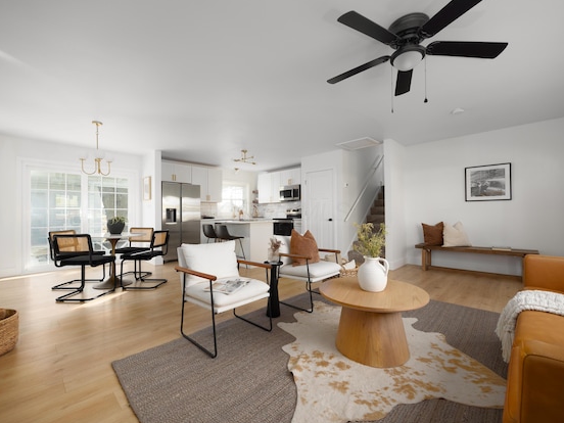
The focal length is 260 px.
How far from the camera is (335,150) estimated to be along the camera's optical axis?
18.9 ft

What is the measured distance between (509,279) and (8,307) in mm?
6987

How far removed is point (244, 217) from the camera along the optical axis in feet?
28.1

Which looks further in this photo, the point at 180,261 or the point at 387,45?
the point at 180,261

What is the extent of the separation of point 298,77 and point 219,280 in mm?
2180

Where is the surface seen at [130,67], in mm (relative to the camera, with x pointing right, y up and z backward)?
(-1429, 1355, -2466)

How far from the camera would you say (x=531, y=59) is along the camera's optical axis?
2.39 m

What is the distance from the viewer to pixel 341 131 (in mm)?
4453

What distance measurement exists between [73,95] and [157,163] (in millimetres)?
2595

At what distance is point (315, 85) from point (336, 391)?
9.12 feet

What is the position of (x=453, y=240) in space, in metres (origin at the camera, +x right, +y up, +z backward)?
(3.04, -0.51, -4.60)

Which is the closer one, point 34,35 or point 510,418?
point 510,418

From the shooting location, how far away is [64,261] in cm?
343

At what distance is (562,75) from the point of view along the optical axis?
105 inches

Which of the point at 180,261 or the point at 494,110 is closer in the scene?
the point at 180,261

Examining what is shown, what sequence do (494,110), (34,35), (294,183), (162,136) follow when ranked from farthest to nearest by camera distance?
1. (294,183)
2. (162,136)
3. (494,110)
4. (34,35)

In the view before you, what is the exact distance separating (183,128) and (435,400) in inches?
173

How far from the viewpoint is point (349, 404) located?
148 centimetres

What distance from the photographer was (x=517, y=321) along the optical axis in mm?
1697

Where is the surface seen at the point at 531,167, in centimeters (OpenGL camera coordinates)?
(405, 72, -419)

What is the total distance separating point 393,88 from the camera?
292 cm

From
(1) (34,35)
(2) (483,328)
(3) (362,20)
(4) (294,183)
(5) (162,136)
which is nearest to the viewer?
(3) (362,20)

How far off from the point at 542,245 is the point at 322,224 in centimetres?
375
